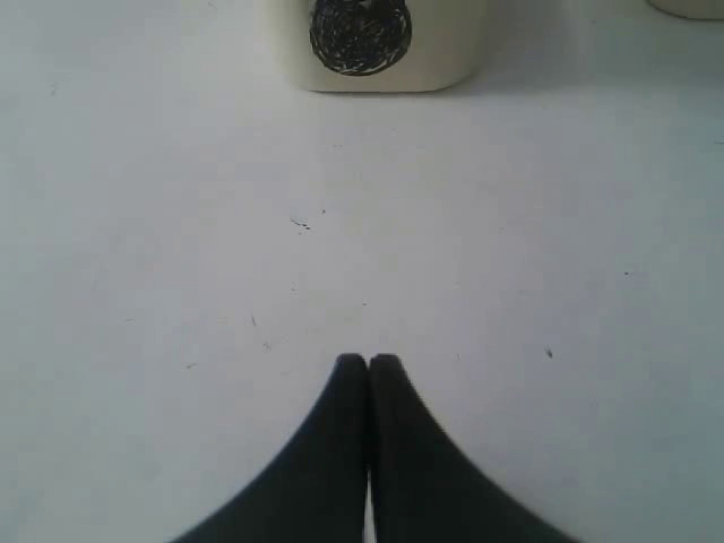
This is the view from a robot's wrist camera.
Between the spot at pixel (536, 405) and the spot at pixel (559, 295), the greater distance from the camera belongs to the spot at pixel (559, 295).
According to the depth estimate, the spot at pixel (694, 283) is 0.281 meters from the camera.
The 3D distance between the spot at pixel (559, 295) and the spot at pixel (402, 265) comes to 0.080 meters.
